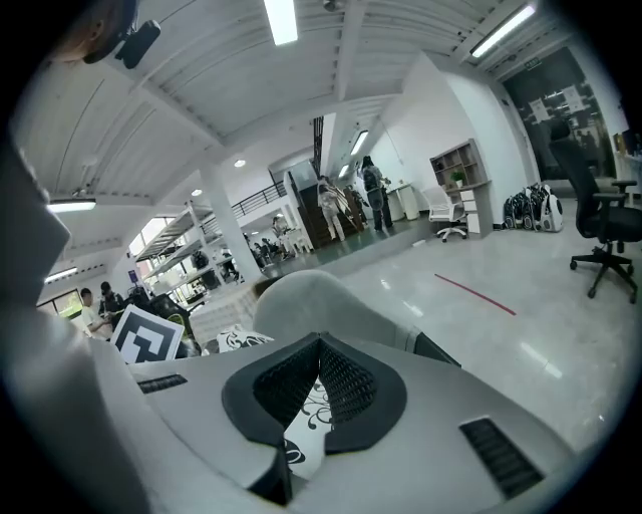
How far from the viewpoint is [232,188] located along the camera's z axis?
700.2cm

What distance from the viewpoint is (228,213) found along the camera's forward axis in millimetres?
2188

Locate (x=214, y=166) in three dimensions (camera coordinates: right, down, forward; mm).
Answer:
(-1792, -1540, 2025)

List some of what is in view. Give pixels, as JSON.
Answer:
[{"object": "printed cloth", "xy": [305, 427]}]

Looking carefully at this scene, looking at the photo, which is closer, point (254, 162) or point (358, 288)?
point (358, 288)

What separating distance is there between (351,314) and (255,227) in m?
8.504

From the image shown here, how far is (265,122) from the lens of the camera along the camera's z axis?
1.855 m

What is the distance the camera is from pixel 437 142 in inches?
69.34

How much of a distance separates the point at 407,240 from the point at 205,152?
379.5 centimetres

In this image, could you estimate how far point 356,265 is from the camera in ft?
8.333

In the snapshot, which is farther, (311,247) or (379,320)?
(311,247)

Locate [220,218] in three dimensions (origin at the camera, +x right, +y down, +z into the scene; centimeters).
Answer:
(-158.6, -61.7, 211.2)

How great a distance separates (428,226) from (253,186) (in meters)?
8.136

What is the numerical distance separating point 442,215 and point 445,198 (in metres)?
0.272

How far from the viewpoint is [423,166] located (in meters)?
2.345

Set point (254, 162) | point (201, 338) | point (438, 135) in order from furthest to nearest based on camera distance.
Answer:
point (254, 162)
point (438, 135)
point (201, 338)

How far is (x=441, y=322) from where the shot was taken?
85.5 centimetres

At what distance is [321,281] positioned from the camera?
428 millimetres
